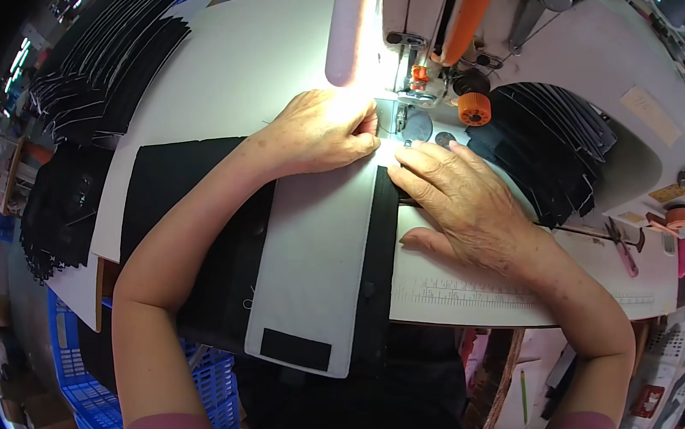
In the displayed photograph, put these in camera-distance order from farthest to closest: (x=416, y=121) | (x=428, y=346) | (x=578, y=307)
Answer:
(x=428, y=346), (x=416, y=121), (x=578, y=307)

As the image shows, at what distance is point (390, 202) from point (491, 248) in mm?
98

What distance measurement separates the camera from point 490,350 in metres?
0.478

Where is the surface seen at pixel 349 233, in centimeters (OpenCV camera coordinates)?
(0.6, 1.6, 22.5)

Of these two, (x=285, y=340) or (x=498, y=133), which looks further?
(x=498, y=133)

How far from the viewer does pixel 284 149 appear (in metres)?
0.179

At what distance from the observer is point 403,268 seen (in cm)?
23.0

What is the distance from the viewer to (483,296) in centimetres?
21.6

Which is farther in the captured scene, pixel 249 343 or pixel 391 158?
pixel 391 158

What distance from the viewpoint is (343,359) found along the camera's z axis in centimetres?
19.5

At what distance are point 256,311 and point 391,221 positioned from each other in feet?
0.470

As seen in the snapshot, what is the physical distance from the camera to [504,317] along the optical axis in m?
0.208

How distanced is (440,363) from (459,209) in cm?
30.6

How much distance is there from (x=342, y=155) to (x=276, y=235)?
9.0cm

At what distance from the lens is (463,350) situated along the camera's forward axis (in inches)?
27.21

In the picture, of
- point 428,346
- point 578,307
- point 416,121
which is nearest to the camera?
point 578,307

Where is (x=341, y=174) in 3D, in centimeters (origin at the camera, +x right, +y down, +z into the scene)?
(-0.1, -3.7, 24.1)

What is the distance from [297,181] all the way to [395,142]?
0.105 metres

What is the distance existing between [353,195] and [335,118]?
0.235 ft

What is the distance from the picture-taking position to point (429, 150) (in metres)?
0.235

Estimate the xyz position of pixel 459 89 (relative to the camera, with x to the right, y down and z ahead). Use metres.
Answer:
(0.069, -0.078, 0.136)

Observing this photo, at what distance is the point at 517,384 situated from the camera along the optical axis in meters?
0.438

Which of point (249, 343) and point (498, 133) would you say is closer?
point (249, 343)
